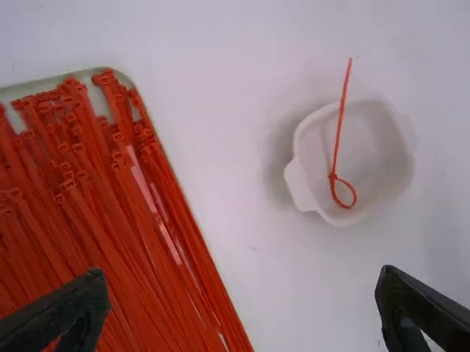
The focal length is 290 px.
Relative to my fingers, the white bowl at (308, 140) is on my right.
From the lens, the white bowl at (308, 140) is about 38.2 cm away.
